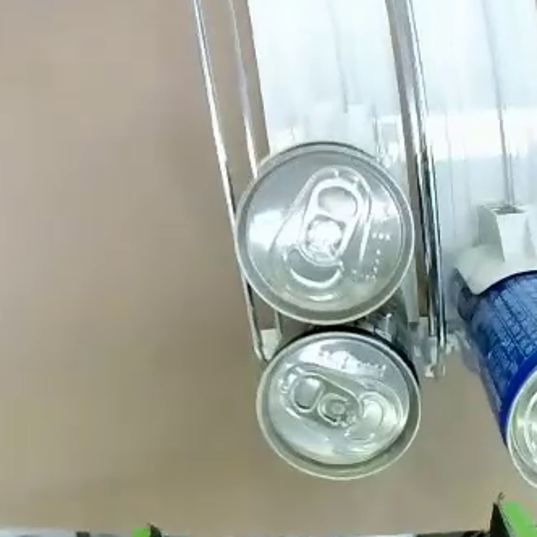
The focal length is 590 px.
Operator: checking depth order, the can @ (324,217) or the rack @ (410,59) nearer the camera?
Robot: can
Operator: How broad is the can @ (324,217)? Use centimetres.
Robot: 5.1
